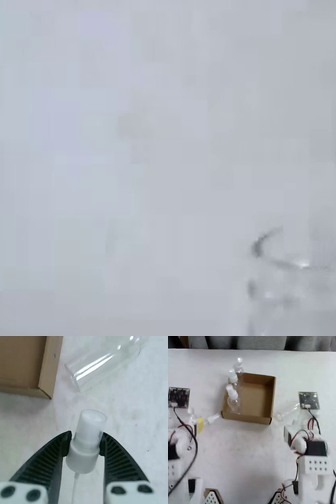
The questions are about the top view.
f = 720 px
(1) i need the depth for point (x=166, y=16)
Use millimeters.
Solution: 311 millimeters
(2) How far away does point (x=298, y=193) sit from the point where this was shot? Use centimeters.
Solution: 26.4 centimeters
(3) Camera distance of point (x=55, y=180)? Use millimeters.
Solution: 294 millimeters
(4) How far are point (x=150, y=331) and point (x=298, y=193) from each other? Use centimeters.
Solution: 7.4 centimeters
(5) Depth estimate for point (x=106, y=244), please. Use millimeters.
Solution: 277 millimeters
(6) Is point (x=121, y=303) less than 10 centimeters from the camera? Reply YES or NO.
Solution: NO
